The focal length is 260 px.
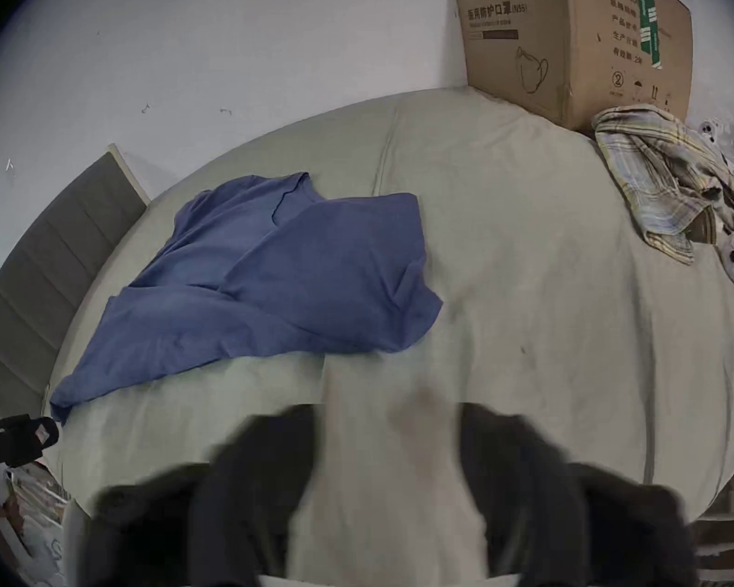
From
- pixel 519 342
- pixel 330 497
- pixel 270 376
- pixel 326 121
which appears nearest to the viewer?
pixel 330 497

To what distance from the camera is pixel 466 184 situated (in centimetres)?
28.3

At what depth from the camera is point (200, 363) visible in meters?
0.213

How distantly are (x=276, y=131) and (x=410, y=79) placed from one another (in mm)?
531

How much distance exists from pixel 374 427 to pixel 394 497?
4.4 centimetres

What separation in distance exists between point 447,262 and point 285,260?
0.496 ft

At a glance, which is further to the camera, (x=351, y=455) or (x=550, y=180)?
(x=550, y=180)

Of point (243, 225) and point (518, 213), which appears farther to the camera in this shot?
point (243, 225)

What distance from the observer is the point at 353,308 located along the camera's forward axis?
192 mm

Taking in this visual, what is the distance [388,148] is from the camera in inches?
16.03

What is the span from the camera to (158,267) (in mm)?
329

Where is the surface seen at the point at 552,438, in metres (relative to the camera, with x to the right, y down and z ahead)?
(0.105, 0.084, 0.110)

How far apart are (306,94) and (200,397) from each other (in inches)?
39.84

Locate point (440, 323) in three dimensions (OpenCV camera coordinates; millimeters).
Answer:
(52, 21, 180)

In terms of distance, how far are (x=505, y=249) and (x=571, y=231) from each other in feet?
0.265

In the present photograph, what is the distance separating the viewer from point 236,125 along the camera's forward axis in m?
0.825

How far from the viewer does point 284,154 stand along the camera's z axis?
0.550 meters

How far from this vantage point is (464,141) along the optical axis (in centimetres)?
37.1

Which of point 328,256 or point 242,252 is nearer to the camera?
point 328,256

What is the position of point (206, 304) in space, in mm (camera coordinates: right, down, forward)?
(-162, 10, 236)

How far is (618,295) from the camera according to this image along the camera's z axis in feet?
0.481

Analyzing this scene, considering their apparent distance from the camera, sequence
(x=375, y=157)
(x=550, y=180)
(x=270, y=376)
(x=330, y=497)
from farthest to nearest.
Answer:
1. (x=375, y=157)
2. (x=550, y=180)
3. (x=270, y=376)
4. (x=330, y=497)

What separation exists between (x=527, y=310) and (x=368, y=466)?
15.1 cm
